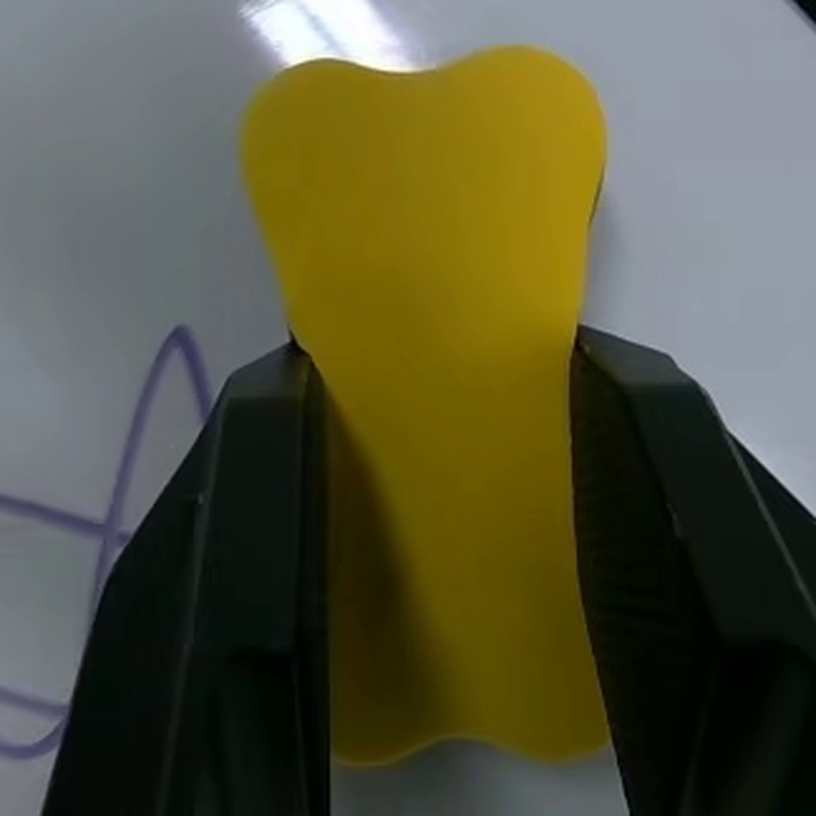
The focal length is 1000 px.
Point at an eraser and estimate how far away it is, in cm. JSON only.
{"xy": [431, 411], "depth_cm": 9.3}
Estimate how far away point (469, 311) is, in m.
0.09
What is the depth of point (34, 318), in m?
0.12
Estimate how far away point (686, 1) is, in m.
0.12
